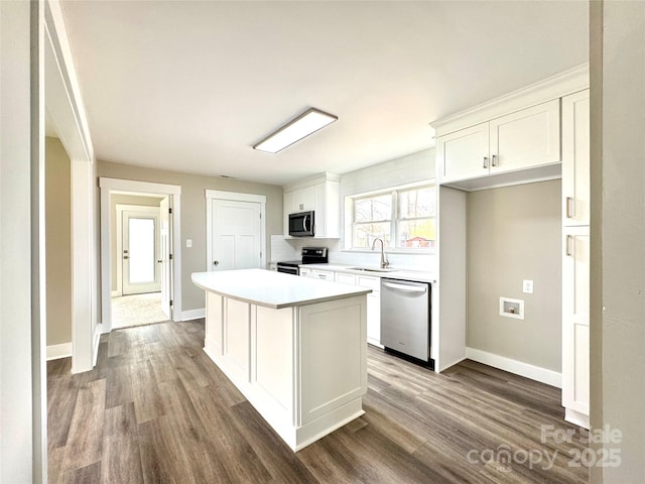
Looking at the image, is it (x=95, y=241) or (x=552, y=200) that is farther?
(x=95, y=241)

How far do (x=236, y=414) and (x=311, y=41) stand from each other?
8.06 feet

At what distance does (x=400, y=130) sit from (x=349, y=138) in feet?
1.72

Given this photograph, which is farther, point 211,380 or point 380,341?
point 380,341

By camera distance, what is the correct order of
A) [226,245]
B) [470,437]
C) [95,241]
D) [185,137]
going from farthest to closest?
[226,245] > [95,241] > [185,137] > [470,437]

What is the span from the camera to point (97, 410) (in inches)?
81.3

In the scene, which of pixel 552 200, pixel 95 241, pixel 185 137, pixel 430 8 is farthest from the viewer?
pixel 95 241

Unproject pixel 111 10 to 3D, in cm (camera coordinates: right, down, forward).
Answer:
(-100, -110, 133)

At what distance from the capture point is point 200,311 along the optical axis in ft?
14.9

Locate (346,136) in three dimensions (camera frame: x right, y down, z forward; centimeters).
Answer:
(24, -109, 289)

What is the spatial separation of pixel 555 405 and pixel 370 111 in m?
2.70

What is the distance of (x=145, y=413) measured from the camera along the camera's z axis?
202cm

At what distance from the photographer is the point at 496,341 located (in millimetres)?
2764

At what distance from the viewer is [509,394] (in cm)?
226

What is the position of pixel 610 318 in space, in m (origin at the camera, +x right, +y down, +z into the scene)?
(0.41, 0.11, 0.40)

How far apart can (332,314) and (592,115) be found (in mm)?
1636

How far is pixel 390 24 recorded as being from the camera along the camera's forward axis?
4.62 ft

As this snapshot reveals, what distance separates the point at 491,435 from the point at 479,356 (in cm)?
119

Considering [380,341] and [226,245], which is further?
[226,245]

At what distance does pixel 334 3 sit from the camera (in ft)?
4.22

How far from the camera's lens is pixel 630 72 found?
1.21 feet

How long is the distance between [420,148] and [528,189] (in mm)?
1227

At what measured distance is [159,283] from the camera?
684 centimetres
